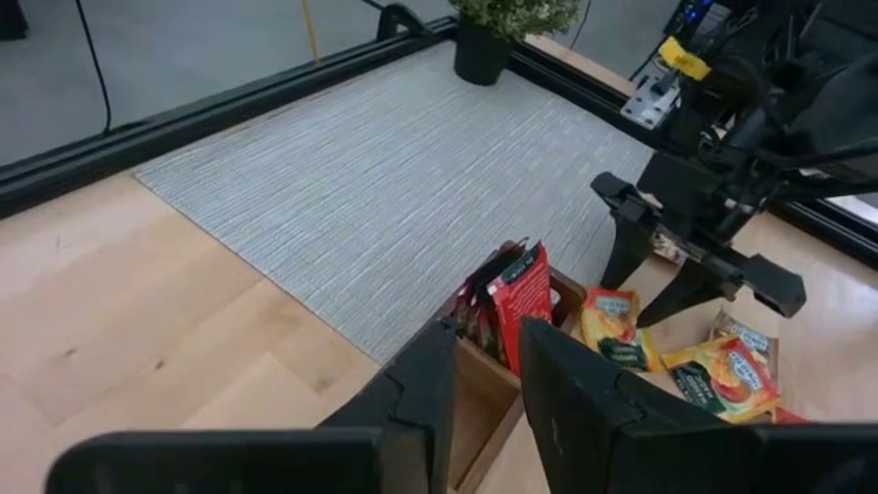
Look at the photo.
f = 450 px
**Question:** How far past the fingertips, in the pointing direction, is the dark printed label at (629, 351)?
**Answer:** 0.212 m

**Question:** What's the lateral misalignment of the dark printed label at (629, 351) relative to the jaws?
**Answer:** Right by 0.140 m

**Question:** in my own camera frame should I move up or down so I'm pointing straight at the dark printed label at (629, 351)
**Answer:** Down

